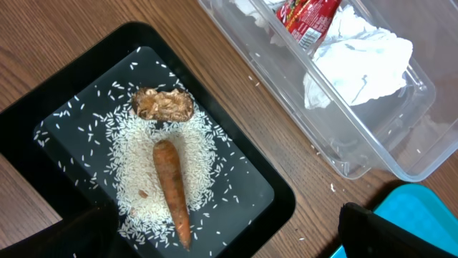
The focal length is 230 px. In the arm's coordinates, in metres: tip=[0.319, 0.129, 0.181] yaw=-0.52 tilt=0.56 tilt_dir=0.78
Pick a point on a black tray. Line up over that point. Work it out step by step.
Black tray: pixel (113, 52)
Going straight down, the gripper lands at: (203, 171)
Offset right in the picture ≈ -0.103 m
Offset up in the picture ≈ 0.131 m
Picture right, in the arm's axes = (cos(yaw), sin(yaw)) = (cos(-0.52), sin(-0.52)) = (0.868, -0.497)
Picture up, in the arm's axes = (-sin(yaw), cos(yaw)) = (0.497, 0.868)
Move = offset right · picture right + offset up · picture up = -0.103 · (0.868, -0.497) + 0.131 · (0.497, 0.868) = (-0.024, 0.165) m
Target = tip + move = (0.319, 0.129) + (-0.024, 0.165) = (0.295, 0.294) m
Length of the move = √((-0.024)² + 0.165²) = 0.167 m
Lined up to begin with (within 0.02 m)? 0.167 ≥ 0.02, so no
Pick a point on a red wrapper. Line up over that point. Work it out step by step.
Red wrapper: pixel (305, 15)
Going straight down, the gripper lands at: (203, 171)
Offset right in the picture ≈ 0.119 m
Offset up in the picture ≈ 0.189 m
Picture right, in the arm's axes = (cos(yaw), sin(yaw)) = (cos(-0.52), sin(-0.52)) = (0.868, -0.497)
Picture up, in the arm's axes = (-sin(yaw), cos(yaw)) = (0.497, 0.868)
Move = offset right · picture right + offset up · picture up = 0.119 · (0.868, -0.497) + 0.189 · (0.497, 0.868) = (0.197, 0.105) m
Target = tip + move = (0.319, 0.129) + (0.197, 0.105) = (0.516, 0.234) m
Length of the move = √(0.197² + 0.105²) = 0.223 m
Lined up to begin with (within 0.02 m)? 0.223 ≥ 0.02, so no
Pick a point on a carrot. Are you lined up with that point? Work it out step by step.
Carrot: pixel (166, 158)
Going straight down, the gripper lands at: (203, 171)
Offset right in the picture ≈ -0.040 m
Offset up in the picture ≈ 0.016 m
Picture right, in the arm's axes = (cos(yaw), sin(yaw)) = (cos(-0.52), sin(-0.52)) = (0.868, -0.497)
Picture up, in the arm's axes = (-sin(yaw), cos(yaw)) = (0.497, 0.868)
Move = offset right · picture right + offset up · picture up = -0.040 · (0.868, -0.497) + 0.016 · (0.497, 0.868) = (-0.027, 0.034) m
Target = tip + move = (0.319, 0.129) + (-0.027, 0.034) = (0.292, 0.163) m
Length of the move = √((-0.027)² + 0.034²) = 0.043 m
Lined up (within 0.02 m)? 0.043 ≥ 0.02, so no
